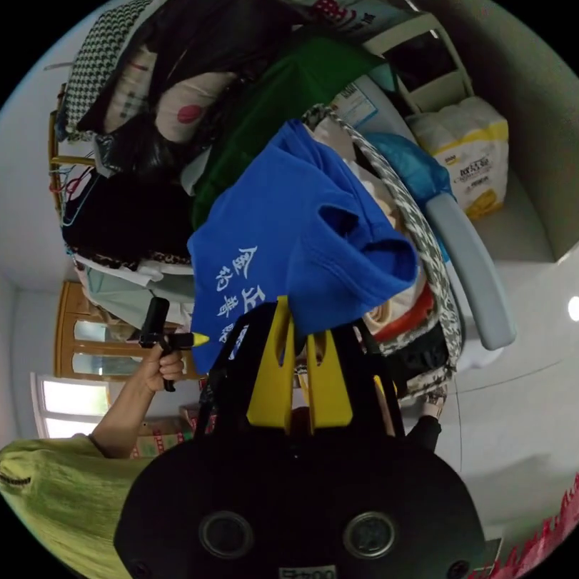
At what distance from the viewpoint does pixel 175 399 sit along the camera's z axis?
2089 millimetres

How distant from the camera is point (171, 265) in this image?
2.506 feet

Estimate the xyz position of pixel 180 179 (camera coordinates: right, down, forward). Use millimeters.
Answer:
(-360, -365, 557)

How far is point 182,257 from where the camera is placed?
0.77m

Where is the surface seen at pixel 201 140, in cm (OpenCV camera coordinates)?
(-25.3, -42.4, 45.2)

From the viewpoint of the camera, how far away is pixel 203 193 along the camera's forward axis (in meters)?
0.53

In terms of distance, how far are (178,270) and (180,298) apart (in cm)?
41.1

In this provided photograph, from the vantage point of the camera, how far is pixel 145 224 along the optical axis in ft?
1.97

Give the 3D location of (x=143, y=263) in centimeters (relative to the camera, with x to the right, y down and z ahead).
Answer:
(-59.5, -11.3, 69.3)

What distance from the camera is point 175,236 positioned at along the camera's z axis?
69.9cm

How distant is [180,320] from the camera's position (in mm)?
1150

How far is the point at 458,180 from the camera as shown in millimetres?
461

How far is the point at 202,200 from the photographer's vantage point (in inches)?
21.90
